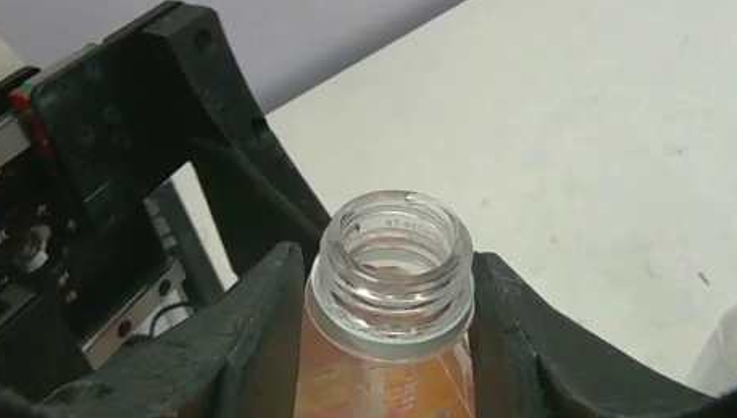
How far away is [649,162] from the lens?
62.3 centimetres

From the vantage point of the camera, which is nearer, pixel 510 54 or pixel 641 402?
pixel 641 402

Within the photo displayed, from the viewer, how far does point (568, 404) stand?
2.61 inches

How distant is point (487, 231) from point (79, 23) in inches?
15.29

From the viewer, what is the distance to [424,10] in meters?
0.770

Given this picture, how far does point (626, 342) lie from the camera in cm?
55.1

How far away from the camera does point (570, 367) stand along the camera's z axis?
0.270 feet

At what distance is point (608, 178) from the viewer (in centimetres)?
62.3

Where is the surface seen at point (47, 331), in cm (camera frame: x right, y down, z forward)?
(-8.8, 3.4, 19.8)

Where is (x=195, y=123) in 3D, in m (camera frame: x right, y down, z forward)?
(-0.053, -0.027, 0.218)

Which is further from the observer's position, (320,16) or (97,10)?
(320,16)

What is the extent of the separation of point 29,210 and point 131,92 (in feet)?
0.143

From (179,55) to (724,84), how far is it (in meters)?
0.595

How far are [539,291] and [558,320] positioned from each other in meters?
0.504

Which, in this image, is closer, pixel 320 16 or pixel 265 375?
pixel 265 375

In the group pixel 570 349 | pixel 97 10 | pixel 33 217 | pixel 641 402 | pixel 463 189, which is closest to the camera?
pixel 641 402

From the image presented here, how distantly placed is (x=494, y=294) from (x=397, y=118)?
60.4cm

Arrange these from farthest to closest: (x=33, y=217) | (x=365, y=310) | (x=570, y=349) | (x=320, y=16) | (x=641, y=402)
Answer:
(x=320, y=16)
(x=33, y=217)
(x=365, y=310)
(x=570, y=349)
(x=641, y=402)

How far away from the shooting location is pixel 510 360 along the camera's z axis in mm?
91

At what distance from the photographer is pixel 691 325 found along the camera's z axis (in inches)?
21.49

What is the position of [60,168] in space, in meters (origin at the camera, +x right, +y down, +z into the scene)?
(-0.084, -0.011, 0.195)

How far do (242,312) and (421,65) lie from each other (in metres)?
0.657

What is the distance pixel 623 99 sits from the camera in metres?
0.661
